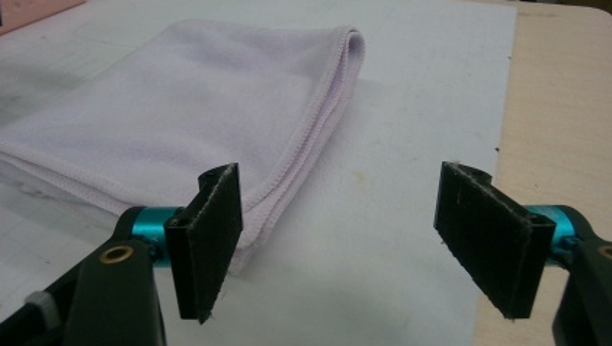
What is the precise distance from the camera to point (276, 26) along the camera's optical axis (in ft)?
1.136

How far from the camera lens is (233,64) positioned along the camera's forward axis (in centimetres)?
24.4

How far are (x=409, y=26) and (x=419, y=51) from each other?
2.14 inches

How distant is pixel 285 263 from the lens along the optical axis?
15.3 cm

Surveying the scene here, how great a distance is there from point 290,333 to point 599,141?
230 mm

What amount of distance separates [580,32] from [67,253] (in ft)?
1.486

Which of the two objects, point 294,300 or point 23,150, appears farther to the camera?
point 23,150

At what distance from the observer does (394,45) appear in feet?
0.976

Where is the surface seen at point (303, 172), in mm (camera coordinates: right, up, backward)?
(-2, 0, -176)

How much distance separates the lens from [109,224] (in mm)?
176

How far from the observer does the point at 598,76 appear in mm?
254

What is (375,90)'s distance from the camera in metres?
0.248

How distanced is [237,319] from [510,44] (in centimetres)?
31.8

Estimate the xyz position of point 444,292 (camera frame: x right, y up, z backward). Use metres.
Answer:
(0.061, -0.053, -0.138)

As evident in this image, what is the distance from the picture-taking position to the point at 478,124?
21.3 cm

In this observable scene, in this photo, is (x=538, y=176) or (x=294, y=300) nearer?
(x=294, y=300)

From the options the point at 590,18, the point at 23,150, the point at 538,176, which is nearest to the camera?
the point at 23,150

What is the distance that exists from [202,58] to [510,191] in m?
0.236

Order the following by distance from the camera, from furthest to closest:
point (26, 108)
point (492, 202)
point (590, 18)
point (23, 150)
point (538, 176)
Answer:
point (590, 18) → point (26, 108) → point (538, 176) → point (23, 150) → point (492, 202)

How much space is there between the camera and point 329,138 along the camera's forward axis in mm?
213

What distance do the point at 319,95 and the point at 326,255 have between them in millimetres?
93

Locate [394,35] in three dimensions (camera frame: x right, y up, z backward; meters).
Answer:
(0.088, 0.136, -0.312)

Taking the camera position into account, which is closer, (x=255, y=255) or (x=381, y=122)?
(x=255, y=255)
